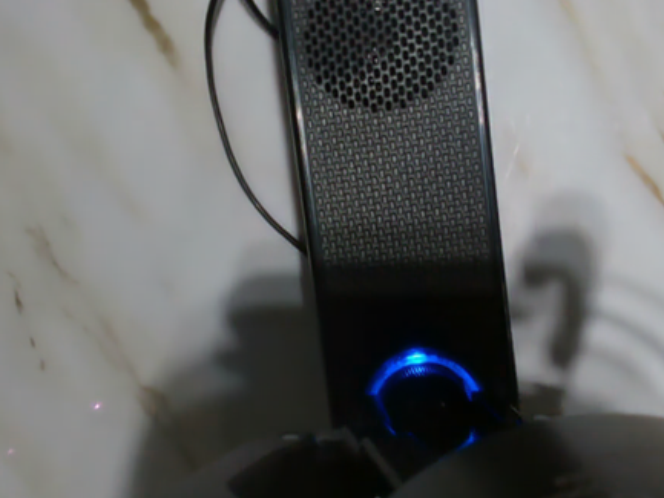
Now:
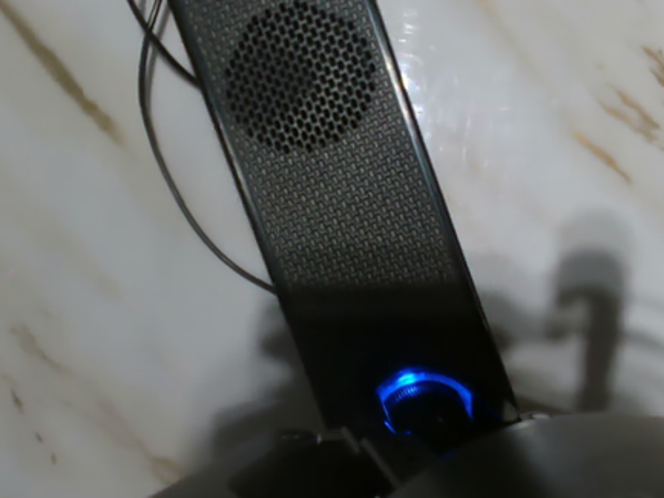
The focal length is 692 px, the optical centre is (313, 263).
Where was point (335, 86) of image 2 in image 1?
[414, 51]
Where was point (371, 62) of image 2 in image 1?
[456, 35]
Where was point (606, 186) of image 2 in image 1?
[646, 214]
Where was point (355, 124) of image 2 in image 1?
[425, 94]
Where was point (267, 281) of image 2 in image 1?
[292, 231]
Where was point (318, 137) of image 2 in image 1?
[385, 99]
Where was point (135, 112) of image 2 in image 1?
[198, 38]
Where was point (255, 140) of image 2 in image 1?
[322, 88]
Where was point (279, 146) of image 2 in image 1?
[345, 99]
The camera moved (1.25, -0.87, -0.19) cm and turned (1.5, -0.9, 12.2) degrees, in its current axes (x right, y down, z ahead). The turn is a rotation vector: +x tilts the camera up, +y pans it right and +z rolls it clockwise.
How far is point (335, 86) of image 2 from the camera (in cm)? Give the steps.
In image 1: (414, 51)
Lens distortion: small
Without the rotation = (414, 51) rotated by (-1.5, 0.9, -12.2) degrees = (379, 53)
Shift in x = 379 - 335 = 44 px
Pixels from centre = 379 - 313 = 66 px
Depth = (focal length * move right - pixels from centre * move ahead) / shift = (692 * 1.25 - 66 * (-0.19)) / 44 = (865 - (-12.54)) / 44 = 877.54 / 44 = 19.9 cm
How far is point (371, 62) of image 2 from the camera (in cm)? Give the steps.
In image 1: (456, 35)
Lens distortion: small
Without the rotation = (456, 35) rotated by (-1.5, 0.9, -12.2) degrees = (417, 28)
Shift in x = 417 - 371 = 46 px
Pixels from centre = 417 - 313 = 104 px
Depth = (focal length * move right - pixels from centre * move ahead) / shift = (692 * 1.25 - 104 * (-0.19)) / 46 = (865 - (-19.76)) / 46 = 884.76 / 46 = 19.2 cm
